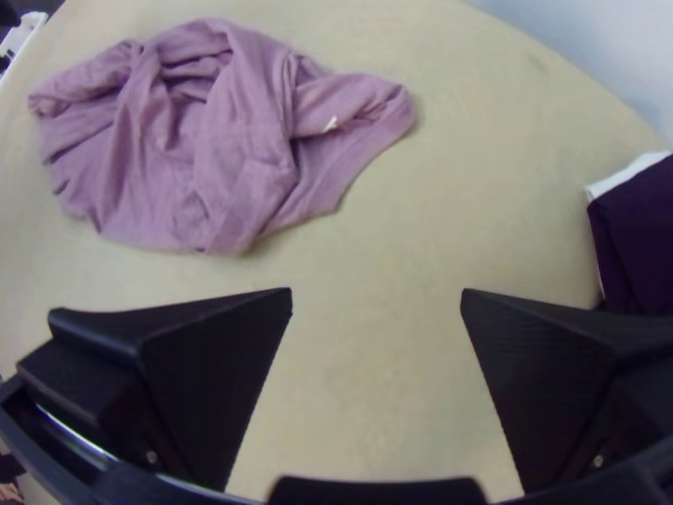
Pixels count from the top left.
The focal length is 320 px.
Tell me the distance between the spot at pixel (439, 434) and the mauve t-shirt at pixel (242, 178). Answer in mm. Tell me briefly.
Answer:
About 255 millimetres, straight-line.
Using depth, how far is the spot at pixel (630, 326) from the spot at pixel (587, 108)? Answer in mm. Tell me briefly.
Answer:
337 millimetres
200 millimetres — is the mauve t-shirt at pixel (242, 178) closer than that to the camera?
Answer:
no
is the camera less than 90 millimetres away from the spot at pixel (630, 326)
Answer:
yes
What depth does the camera see the spot at pixel (587, 108) at? Answer in mm. Tell me briefly.
Answer:
Approximately 243 millimetres.
How far away from the viewer does the spot at pixel (439, 434) sit? Answer in mm. Answer in a sentence.
Answer:
It's 218 millimetres away.
What's the as-the-crow-flies distance from the spot at pixel (151, 114) to the spot at pixel (195, 260)? Answer in mm. Answer in a sentence.
Answer:
I get 149 millimetres.
What is the distance between the spot at pixel (350, 384) and the spot at pixel (149, 121), measured point to point? Answer in mm. Tell me briefly.
Answer:
Looks like 292 millimetres.
